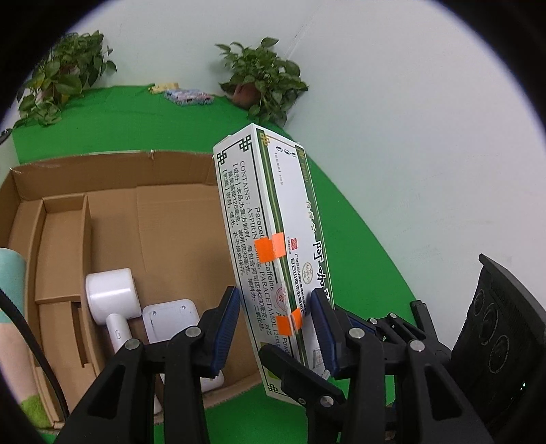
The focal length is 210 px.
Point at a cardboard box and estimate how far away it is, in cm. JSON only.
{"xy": [272, 221], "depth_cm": 10.4}
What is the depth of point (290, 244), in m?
0.11
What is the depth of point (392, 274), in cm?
54.1
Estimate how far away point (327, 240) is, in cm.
48.3
